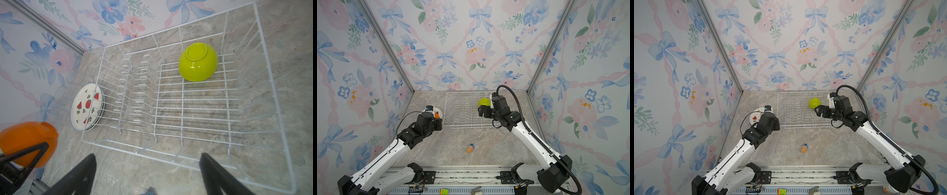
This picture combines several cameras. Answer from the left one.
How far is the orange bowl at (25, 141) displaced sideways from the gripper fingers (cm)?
26.0 cm to the left.
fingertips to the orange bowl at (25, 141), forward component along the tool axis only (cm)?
11.0 cm.
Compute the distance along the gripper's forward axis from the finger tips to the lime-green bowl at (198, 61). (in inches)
9.2 in.
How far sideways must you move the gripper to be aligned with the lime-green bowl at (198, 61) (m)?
0.136 m to the right.
